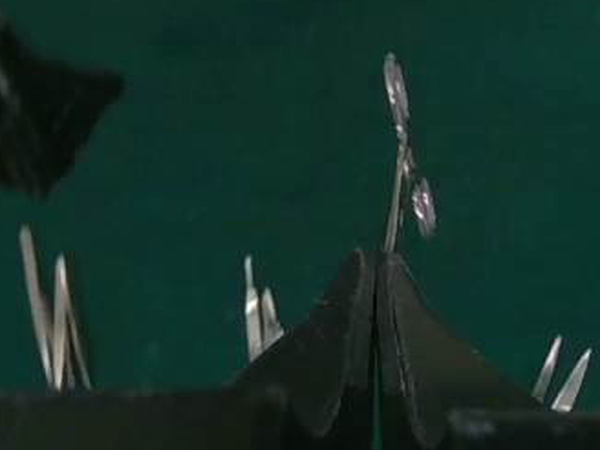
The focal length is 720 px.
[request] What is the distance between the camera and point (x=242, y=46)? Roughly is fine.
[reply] 470 mm
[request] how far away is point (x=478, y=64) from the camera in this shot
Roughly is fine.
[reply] 409 mm
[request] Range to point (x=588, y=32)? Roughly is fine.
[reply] 379 mm
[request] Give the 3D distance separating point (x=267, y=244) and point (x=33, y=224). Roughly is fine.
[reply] 202 mm
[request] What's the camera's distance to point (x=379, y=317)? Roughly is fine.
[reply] 106 mm
